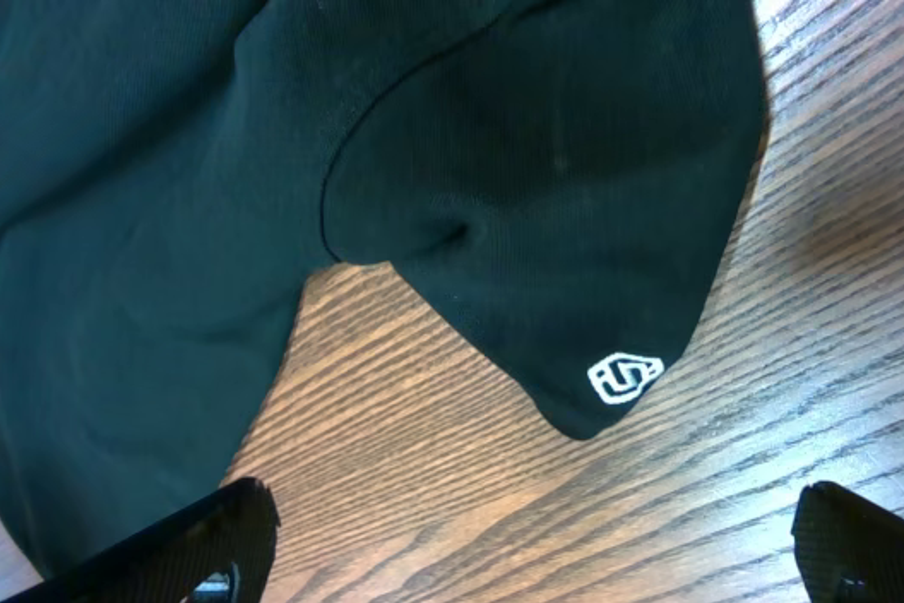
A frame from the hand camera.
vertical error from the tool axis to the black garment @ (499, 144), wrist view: Up 5.1cm
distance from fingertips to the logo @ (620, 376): 4.9cm
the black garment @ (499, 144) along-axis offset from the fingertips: 6.7cm
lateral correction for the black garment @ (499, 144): Left 0.9cm
